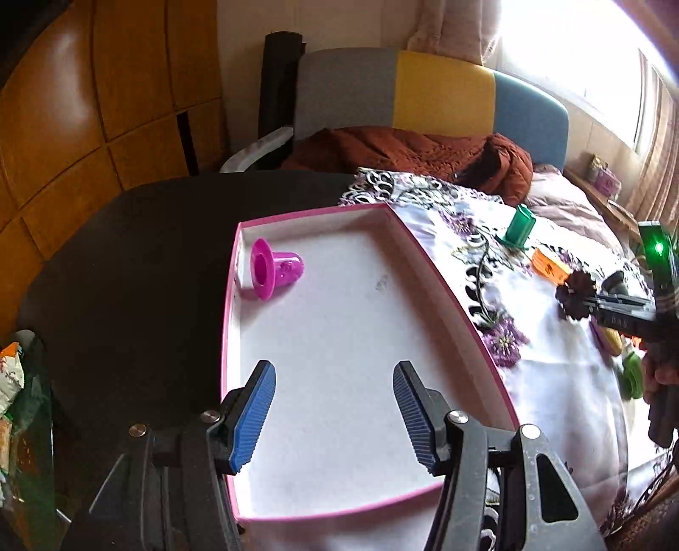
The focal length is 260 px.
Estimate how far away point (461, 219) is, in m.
0.360
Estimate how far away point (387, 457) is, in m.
0.149
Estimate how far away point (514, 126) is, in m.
0.638
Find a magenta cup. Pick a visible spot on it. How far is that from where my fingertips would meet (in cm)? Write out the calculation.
Where the fingertips would meet: at (333, 364), depth ≈ 13.1 cm
Magenta cup: at (272, 270), depth ≈ 22.4 cm
Forward = object depth − fingertip depth = 22.4 − 13.1 = 9.3 cm
Right of the fingertips ≈ -5.4 cm
Down from the fingertips ≈ -5.7 cm
Total distance = √(forward² + right² + down²) = √(9.3² + (-5.4)² + (-5.7)²) = 12.2 cm
